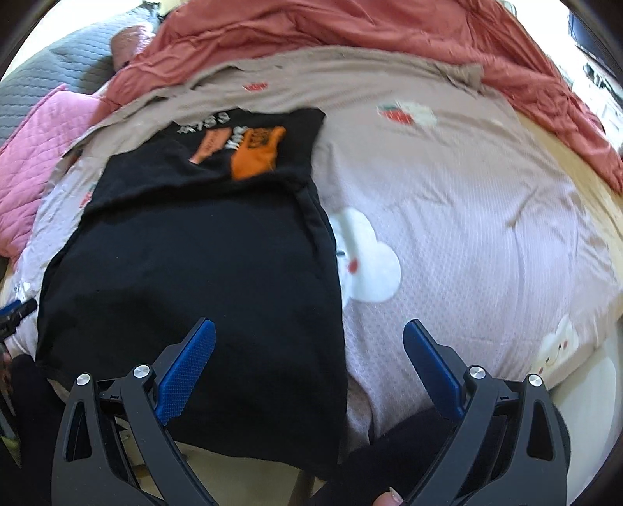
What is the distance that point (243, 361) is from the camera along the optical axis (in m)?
0.15

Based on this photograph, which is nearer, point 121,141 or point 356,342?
point 356,342

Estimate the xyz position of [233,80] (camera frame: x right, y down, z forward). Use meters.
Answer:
(-0.178, -0.411, 0.428)

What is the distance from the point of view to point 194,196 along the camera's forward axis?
240mm

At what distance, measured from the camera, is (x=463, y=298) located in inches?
6.44

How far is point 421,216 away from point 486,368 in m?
0.15

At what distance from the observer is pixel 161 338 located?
0.515 ft

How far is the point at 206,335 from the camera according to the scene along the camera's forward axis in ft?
0.35

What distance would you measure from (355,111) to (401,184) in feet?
0.56

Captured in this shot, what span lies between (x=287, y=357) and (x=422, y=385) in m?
0.10

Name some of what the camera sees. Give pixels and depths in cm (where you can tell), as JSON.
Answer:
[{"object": "crumpled coral-red blanket", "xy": [351, 34]}, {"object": "black garment", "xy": [187, 272], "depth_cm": 18.3}, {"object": "pale lilac sheet", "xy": [467, 233], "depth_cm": 19.2}]

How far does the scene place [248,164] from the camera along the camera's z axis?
0.810 ft

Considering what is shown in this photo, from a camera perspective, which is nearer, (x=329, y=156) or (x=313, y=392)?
(x=313, y=392)

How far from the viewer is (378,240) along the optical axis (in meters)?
0.20

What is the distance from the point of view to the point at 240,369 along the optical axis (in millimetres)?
146

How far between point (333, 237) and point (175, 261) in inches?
5.58

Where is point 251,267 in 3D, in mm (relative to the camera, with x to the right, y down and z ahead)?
(-46, 9, 185)

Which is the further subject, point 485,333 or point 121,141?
point 121,141
